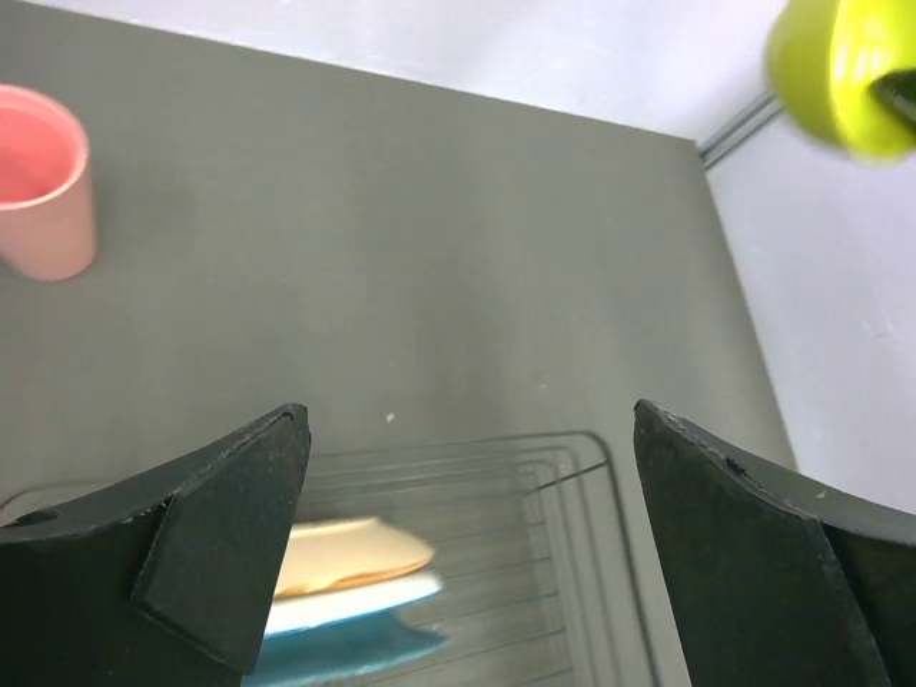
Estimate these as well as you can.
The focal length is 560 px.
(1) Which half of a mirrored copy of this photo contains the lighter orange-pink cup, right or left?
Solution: right
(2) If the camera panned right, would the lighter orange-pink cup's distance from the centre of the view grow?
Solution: yes
